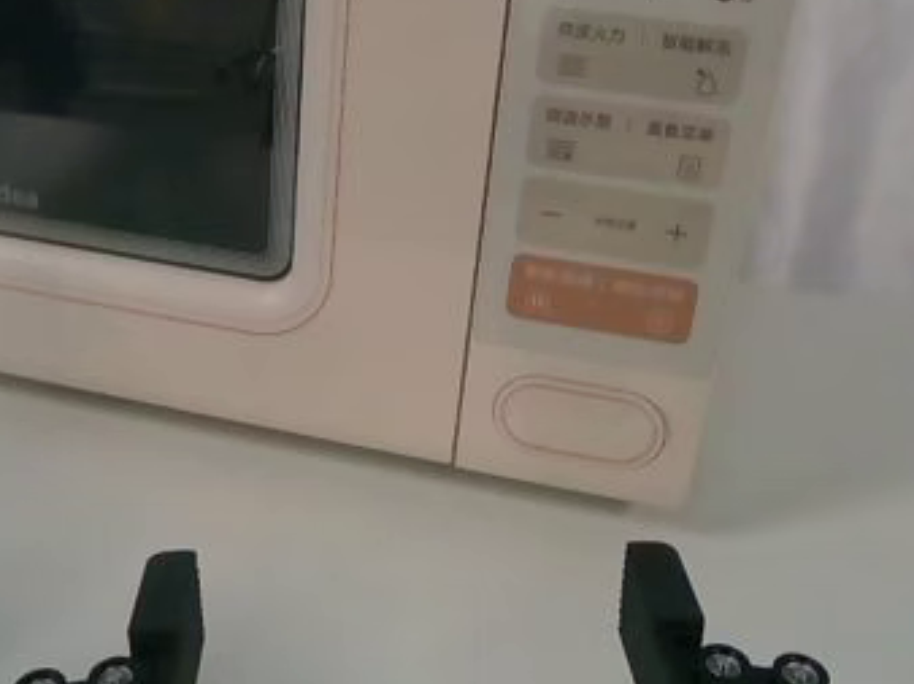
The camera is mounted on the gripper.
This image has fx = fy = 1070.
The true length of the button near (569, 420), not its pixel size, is 56 millimetres.
